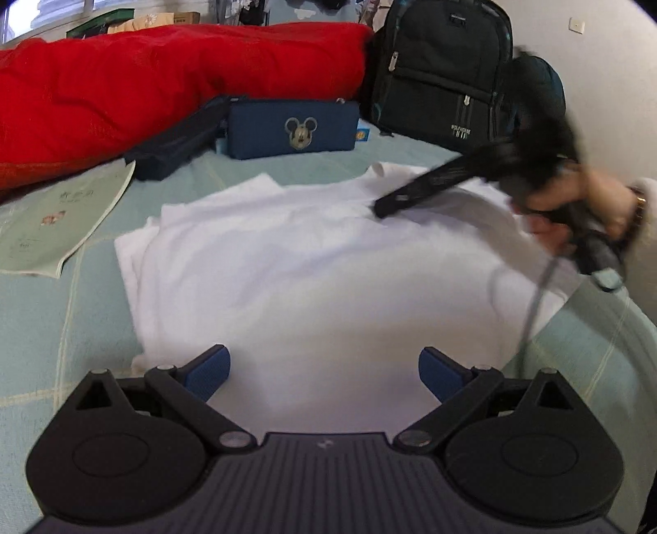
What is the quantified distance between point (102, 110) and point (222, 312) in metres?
0.410

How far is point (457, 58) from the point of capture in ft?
1.530

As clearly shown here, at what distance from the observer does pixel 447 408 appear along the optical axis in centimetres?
7.2

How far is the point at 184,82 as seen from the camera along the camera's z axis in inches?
15.01

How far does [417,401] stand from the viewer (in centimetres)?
14.7

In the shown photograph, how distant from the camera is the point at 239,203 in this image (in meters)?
0.270

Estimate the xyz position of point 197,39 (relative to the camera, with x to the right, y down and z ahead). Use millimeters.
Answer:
(-220, -407, 372)

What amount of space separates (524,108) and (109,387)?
278 millimetres

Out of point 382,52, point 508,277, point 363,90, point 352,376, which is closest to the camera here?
point 352,376

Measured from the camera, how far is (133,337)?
15.8 cm

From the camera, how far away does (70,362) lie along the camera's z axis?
0.134 meters

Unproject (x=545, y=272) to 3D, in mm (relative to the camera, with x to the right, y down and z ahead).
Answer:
(222, -4, 251)

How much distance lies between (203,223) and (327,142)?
0.860 feet

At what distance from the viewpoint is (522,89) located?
156 millimetres

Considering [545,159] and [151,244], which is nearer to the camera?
[545,159]

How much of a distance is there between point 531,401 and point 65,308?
26.6cm

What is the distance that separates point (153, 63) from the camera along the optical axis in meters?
0.342

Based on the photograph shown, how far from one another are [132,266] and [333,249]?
0.154m

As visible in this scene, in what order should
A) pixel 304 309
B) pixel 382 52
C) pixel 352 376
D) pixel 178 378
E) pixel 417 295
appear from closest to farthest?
pixel 178 378 < pixel 352 376 < pixel 304 309 < pixel 417 295 < pixel 382 52

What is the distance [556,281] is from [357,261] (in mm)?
211

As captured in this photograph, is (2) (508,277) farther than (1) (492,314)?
Yes

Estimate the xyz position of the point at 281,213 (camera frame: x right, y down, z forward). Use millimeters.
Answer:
(-39, -55, 261)

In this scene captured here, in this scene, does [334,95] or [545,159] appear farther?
[334,95]
